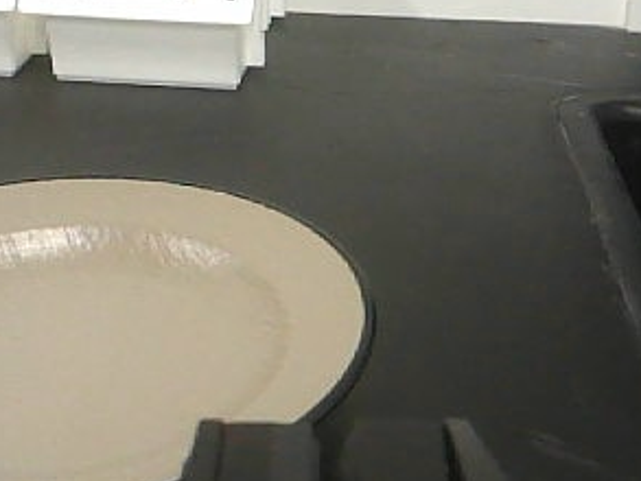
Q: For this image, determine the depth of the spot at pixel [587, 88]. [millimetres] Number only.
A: 767
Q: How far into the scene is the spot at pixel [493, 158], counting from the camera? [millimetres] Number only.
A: 650
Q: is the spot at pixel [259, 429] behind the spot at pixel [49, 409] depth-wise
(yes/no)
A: No
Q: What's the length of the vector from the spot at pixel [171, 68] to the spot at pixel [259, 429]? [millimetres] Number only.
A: 647
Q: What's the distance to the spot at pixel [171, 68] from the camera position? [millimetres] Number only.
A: 742
